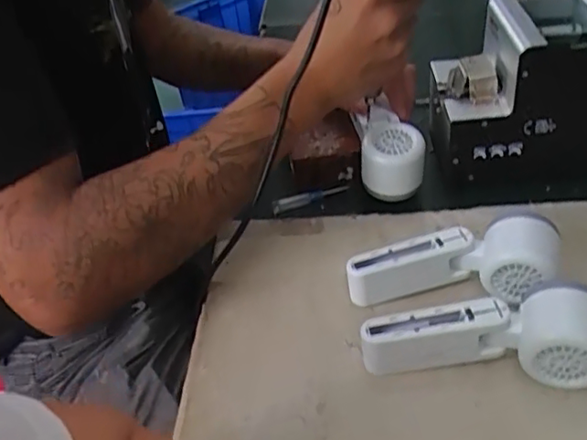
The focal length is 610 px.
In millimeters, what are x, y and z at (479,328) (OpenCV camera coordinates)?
(128, 74, 418)

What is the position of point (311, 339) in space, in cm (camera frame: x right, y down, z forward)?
(1.4, 9.1, 46.9)

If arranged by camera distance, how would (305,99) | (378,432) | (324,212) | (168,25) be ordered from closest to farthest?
(378,432)
(305,99)
(324,212)
(168,25)

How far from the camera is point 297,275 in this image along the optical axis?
0.525 meters

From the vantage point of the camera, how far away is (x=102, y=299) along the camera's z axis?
17.32 inches

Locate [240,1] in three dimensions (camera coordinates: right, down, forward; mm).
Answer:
(-176, -733, 2028)

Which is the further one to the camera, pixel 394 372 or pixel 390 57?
pixel 390 57

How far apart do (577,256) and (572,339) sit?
0.116m

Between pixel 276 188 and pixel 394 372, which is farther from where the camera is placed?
pixel 276 188

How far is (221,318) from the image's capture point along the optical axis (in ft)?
1.627

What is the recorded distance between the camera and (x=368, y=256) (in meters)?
0.479

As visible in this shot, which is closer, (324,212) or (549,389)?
(549,389)

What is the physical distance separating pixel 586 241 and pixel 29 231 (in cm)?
43.1

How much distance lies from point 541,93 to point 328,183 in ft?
0.695

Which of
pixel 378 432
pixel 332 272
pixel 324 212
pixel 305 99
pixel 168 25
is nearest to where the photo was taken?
pixel 378 432

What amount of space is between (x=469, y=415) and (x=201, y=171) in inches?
10.02

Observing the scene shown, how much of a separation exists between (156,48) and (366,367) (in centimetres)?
43.9

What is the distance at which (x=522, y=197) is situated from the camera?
589 mm

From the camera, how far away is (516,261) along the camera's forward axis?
18.08 inches

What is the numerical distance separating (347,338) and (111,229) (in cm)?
19.4

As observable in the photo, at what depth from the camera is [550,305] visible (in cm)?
41.2

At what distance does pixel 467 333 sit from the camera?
421 millimetres

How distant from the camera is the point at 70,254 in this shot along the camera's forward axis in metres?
0.416
